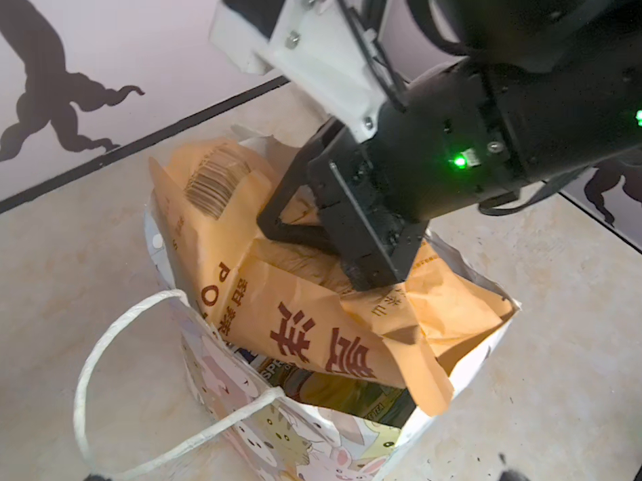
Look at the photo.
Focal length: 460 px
distance from camera to the point at x=384, y=204: 20.6 cm
closer to viewer the point at x=367, y=43 vs the point at x=567, y=231: the point at x=367, y=43
the point at x=599, y=464 camera distance: 50.2 cm
distance from camera to the point at x=9, y=391: 44.7 cm
the point at x=491, y=441 z distance from camera: 49.7 cm
dist the point at x=599, y=464 to the point at x=384, y=204: 46.5 cm
camera-to-point at x=48, y=261 distance: 53.9 cm
point-to-point distance the point at x=491, y=441–the point at x=567, y=231: 34.7 cm
